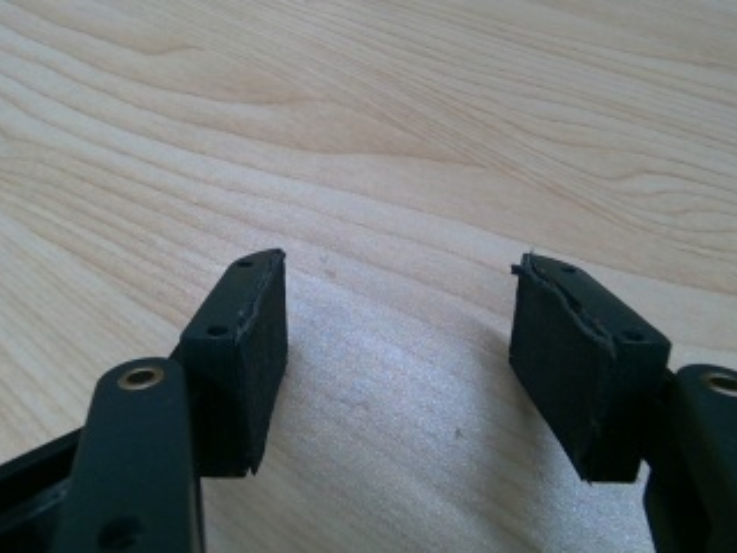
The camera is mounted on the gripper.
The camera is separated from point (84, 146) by 5.6 inches.
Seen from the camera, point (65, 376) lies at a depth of 4.1 inches.
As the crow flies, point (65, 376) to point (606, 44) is 7.8 inches.
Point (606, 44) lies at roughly 7.1 inches from the camera.
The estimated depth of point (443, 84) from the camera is 6.5 inches.
